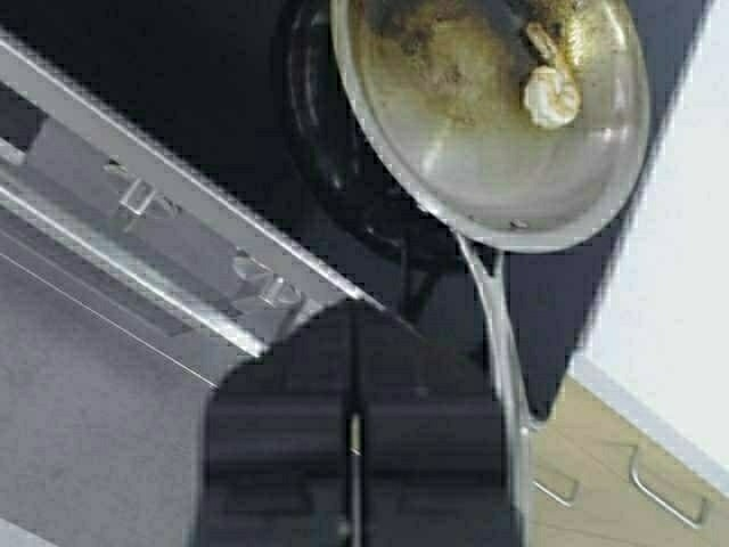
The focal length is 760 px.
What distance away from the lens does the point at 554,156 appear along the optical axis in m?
0.47

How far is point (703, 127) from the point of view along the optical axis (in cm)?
55.7

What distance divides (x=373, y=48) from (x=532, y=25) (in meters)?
0.13

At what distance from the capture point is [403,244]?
42.7 cm

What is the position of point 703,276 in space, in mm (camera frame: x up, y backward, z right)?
(12, -555, 249)

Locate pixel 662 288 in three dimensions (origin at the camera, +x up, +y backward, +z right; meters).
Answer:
(0.002, -0.531, 0.210)

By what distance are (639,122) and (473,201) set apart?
0.13m

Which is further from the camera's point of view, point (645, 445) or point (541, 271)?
point (645, 445)

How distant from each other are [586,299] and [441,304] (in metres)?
0.12

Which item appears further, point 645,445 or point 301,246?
point 645,445

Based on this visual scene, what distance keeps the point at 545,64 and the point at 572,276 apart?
136 millimetres

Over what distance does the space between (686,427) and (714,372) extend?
0.05m

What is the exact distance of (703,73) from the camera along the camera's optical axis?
21.91 inches

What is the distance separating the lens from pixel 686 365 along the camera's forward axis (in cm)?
53.4

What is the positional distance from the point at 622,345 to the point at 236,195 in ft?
0.92

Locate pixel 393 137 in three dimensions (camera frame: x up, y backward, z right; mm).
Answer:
(85, -412, 16)

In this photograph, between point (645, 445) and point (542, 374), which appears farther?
point (645, 445)

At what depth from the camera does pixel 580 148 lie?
47.1 cm

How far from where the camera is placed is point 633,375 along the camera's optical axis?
1.664 feet

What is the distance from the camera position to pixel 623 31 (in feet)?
1.55

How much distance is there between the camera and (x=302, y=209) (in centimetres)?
40.0
